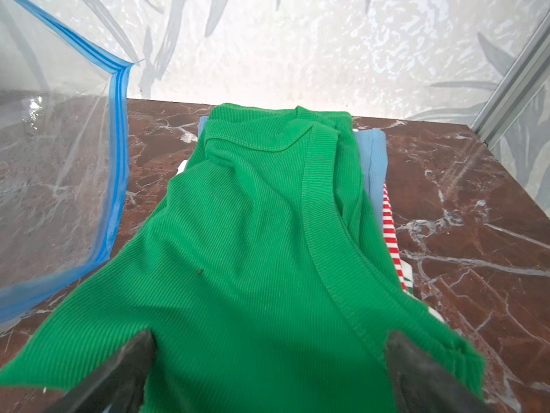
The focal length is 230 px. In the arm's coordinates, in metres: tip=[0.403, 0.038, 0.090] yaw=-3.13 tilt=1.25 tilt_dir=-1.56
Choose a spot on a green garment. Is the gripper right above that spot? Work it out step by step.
Green garment: at (254, 271)
Where the gripper would land: (264, 384)
Offset right in the picture ≈ -0.009 m
Offset up in the picture ≈ 0.042 m
Picture right, in the arm's axes = (cos(yaw), sin(yaw)) = (cos(-3.13), sin(-3.13)) = (-1.000, -0.012)
Picture up, in the arm's axes = (-sin(yaw), cos(yaw)) = (0.012, -1.000)
Move = offset right × picture right + offset up × picture up = -0.009 × (-1.000, -0.012) + 0.042 × (0.012, -1.000) = (0.010, -0.042) m
Goal = tip + move = (0.403, 0.038) + (0.010, -0.042) = (0.413, -0.004) m
Distance to move = √(0.010² + (-0.042)²) = 0.043 m
Lined up (within 0.02 m)? 0.043 ≥ 0.02, so no
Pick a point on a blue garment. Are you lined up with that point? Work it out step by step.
Blue garment: at (371, 139)
Where the gripper would land: (264, 384)
Offset right in the picture ≈ 0.110 m
Offset up in the picture ≈ 0.194 m
Picture right, in the arm's axes = (cos(yaw), sin(yaw)) = (cos(-3.13), sin(-3.13)) = (-1.000, -0.012)
Picture up, in the arm's axes = (-sin(yaw), cos(yaw)) = (0.012, -1.000)
Move = offset right × picture right + offset up × picture up = 0.110 × (-1.000, -0.012) + 0.194 × (0.012, -1.000) = (-0.108, -0.195) m
Goal = tip + move = (0.403, 0.038) + (-0.108, -0.195) = (0.295, -0.157) m
Distance to move = √((-0.108)² + (-0.195)²) = 0.223 m
Lined up (within 0.02 m)? 0.223 ≥ 0.02, so no
